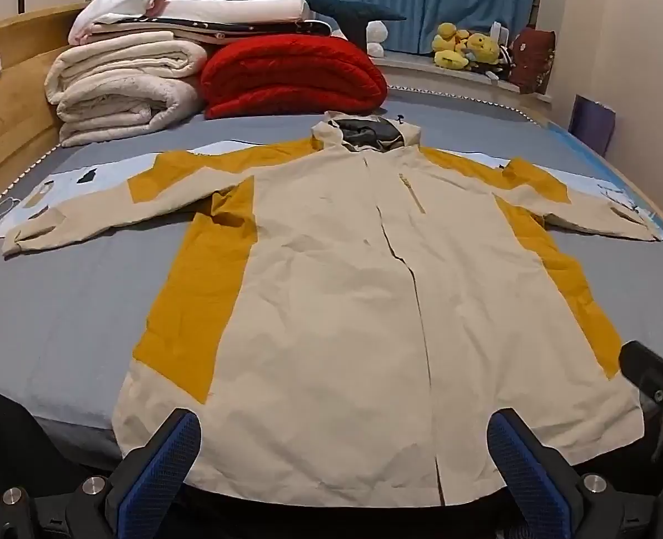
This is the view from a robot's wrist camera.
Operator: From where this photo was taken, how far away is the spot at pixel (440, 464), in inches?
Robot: Maybe 9.9 inches.
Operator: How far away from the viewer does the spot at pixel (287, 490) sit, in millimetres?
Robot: About 246 millimetres from the camera.
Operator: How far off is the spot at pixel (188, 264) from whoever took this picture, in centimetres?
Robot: 42.3 centimetres or so.
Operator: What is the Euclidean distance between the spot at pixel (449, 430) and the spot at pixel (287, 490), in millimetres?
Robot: It comes to 155 millimetres.
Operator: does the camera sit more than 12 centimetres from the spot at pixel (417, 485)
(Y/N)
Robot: Y
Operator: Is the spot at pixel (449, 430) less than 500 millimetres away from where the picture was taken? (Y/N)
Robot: Y
